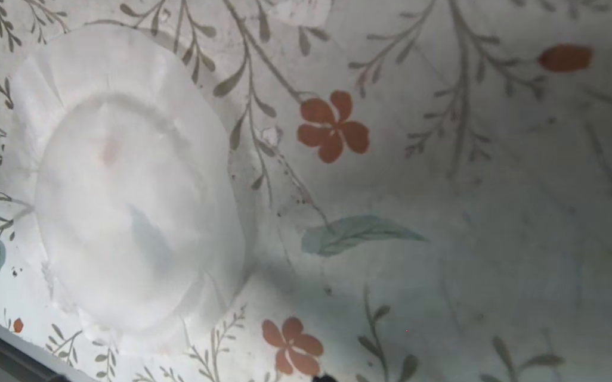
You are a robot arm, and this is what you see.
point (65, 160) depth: 14.1 centimetres
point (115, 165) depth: 13.6 centimetres
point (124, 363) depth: 15.2 centimetres
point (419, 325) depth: 12.0 centimetres
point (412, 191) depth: 11.4 centimetres
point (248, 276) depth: 13.0 centimetres
